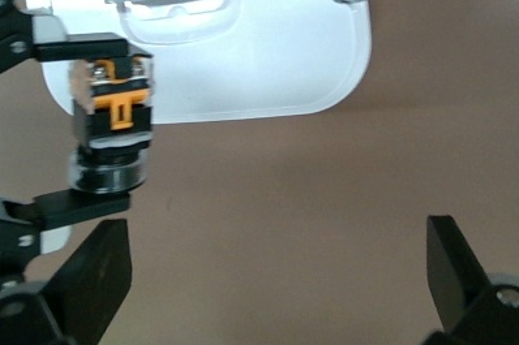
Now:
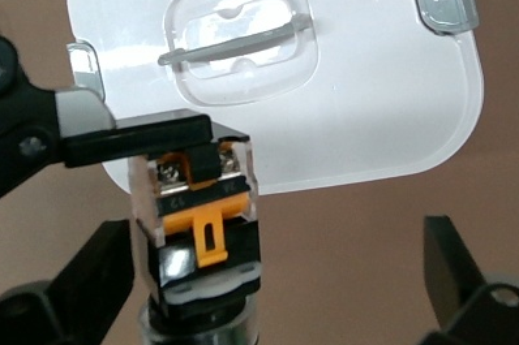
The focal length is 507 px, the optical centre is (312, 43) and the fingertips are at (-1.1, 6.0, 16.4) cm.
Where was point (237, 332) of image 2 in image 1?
[132, 171]
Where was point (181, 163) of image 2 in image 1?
[107, 67]
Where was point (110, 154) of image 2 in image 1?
[64, 56]
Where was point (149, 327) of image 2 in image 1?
[76, 163]
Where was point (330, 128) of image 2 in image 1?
[244, 71]
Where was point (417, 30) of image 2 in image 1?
out of view
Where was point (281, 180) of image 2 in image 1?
[201, 110]
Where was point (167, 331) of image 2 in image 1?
[88, 165]
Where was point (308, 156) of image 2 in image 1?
[224, 93]
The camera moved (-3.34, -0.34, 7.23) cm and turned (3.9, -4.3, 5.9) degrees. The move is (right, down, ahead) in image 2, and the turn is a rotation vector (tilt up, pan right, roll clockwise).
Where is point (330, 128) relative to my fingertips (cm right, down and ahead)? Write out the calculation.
Match in image 1: (244, 71)
Lens distortion: small
Without the rotation = (244, 71) rotated by (-3.9, 4.3, -5.9) degrees = (287, 110)
Parallax in x = 287 - 330 = -43 px
Pixels from centre = 287 - 312 = -25 px
Depth = (focal length * move right - pixels from centre * move ahead) / parallax = (507 * (-3.34) - (-25) * 7.23) / (-43) = (-1693.38 - (-180.75)) / (-43) = -1512.63 / (-43) = 35.2 cm
Right of the camera = (x - centre x) * depth / focal length = (330 - 312) * 35.2 / 507 = 1.2 cm
Down from the camera = (y - centre y) * depth / focal length = (128 - 43) * 35.2 / 507 = 5.9 cm
Offset = (right, down, depth) - fingertips = (1.2, 5.9, 35.2) - (-1.1, 6.0, 16.4) = (2.3, -0.1, 18.8) cm
Between the fingers? no
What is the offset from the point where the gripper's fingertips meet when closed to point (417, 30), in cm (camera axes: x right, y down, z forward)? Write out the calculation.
Match in image 1: out of view, so can't triangulate
Depth ≈ 32.9 cm
Right of the camera = (x - centre x) * depth / focal length = (417 - 312) * 32.9 / 507 = 6.8 cm
Down from the camera = (y - centre y) * depth / focal length = (30 - 43) * 32.9 / 507 = -0.8 cm
Offset = (right, down, depth) - fingertips = (6.8, -0.8, 32.9) - (-1.1, 6.0, 16.4) = (7.9, -6.8, 16.5) cm
Between the fingers? no
